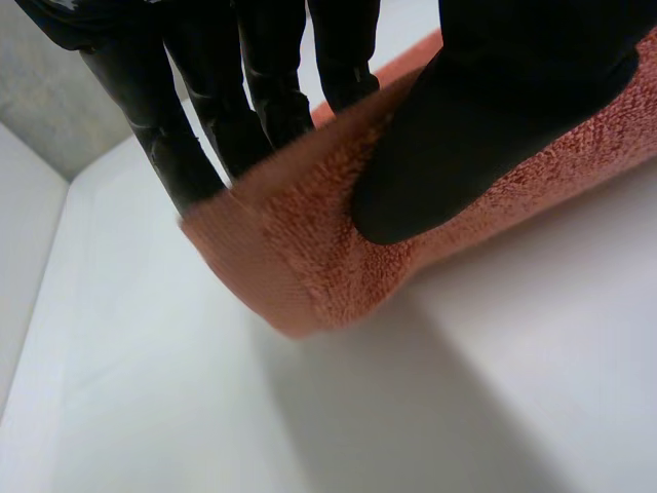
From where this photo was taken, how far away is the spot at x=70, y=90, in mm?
Close to 648mm.
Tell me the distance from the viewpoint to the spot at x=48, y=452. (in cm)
Looks like 27.3cm.
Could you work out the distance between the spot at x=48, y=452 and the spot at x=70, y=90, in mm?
Approximately 592mm.
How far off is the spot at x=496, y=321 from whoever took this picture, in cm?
Roughly 18.5cm.
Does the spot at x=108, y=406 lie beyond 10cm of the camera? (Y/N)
Y
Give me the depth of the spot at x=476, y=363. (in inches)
It's roughly 7.0in from the lens.
